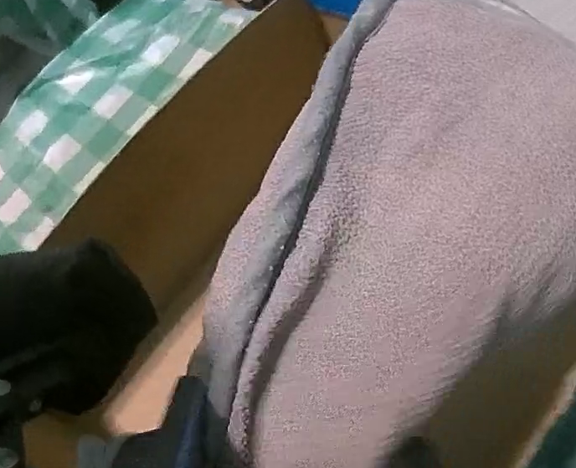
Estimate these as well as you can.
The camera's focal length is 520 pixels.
Work out how far point <402, 338> is from the camera's viewpoint.
[A] 48.5 cm [B] 17.5 cm [C] 10.5 cm [D] 29.1 cm
=> [C]
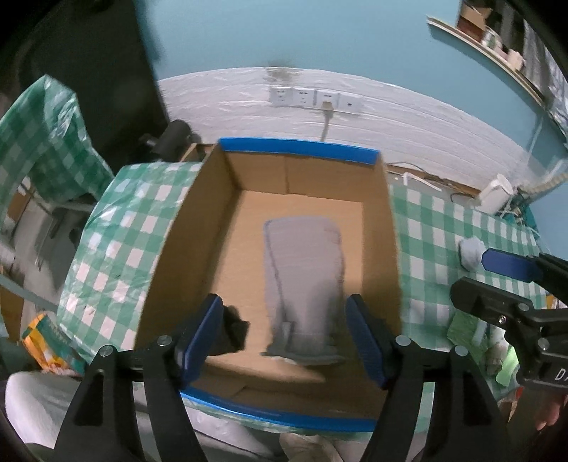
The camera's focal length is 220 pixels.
Work out how far point <375, 204> is from the camera's viewpoint.
[A] 13.3 cm [B] 51.9 cm [C] 26.3 cm [D] 6.7 cm
=> [C]
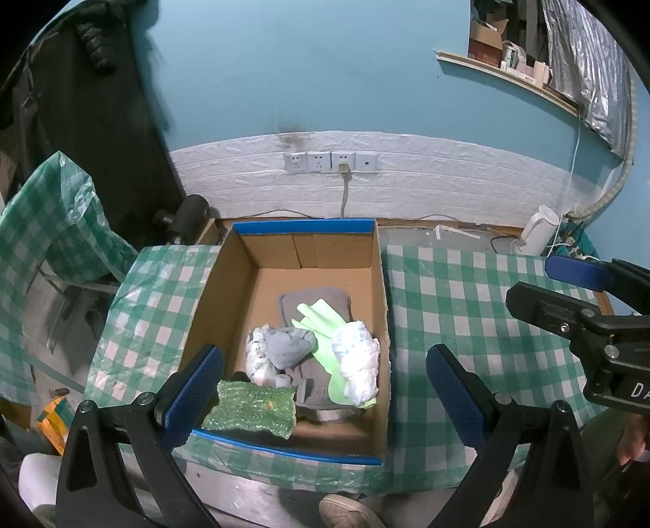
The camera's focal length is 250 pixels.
Work out how far point <415, 459> is from the camera's viewpoint.
[A] 23.6 cm [B] 10.7 cm
=> [A]
